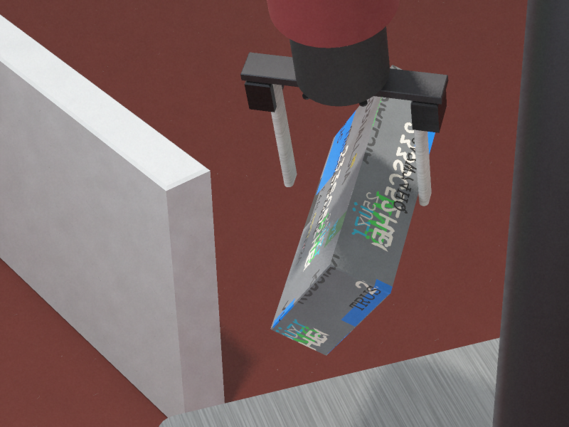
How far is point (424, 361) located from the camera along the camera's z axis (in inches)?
45.95

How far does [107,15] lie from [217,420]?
206.2 cm

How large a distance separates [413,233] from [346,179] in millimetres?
1530

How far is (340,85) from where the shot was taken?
82.9cm

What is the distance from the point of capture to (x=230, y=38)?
2.988m

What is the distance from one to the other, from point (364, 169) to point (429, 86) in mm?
89

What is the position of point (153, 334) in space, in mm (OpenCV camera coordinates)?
(-181, 168, 2034)

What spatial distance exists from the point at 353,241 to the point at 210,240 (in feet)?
3.434

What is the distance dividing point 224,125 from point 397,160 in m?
1.814

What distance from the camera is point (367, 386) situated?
1146mm

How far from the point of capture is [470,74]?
9.371ft

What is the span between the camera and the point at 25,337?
2.264 metres

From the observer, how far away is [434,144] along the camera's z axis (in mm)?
2666

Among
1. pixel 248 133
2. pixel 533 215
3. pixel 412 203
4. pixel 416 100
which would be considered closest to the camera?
pixel 533 215

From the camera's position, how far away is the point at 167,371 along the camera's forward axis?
80.58 inches

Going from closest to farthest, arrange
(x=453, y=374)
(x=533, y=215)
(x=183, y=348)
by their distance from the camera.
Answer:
(x=533, y=215)
(x=453, y=374)
(x=183, y=348)

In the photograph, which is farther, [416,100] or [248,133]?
[248,133]

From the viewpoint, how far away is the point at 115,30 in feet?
9.911

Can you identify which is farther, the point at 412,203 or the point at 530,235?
the point at 412,203

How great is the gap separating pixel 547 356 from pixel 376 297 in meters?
0.425

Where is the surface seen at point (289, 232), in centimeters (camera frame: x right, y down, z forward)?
(0.8, 3.2, 246.4)

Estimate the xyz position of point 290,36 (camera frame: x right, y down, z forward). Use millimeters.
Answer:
(3, -96, 799)
